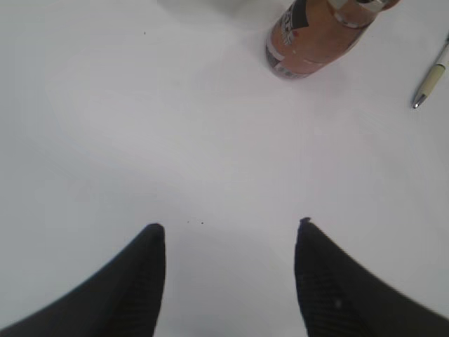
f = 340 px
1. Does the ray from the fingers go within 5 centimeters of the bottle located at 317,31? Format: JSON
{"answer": false}
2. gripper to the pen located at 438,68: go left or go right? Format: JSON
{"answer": "right"}
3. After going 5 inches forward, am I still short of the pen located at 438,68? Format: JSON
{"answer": true}
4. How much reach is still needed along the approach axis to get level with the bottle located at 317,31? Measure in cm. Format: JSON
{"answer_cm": 15.7}
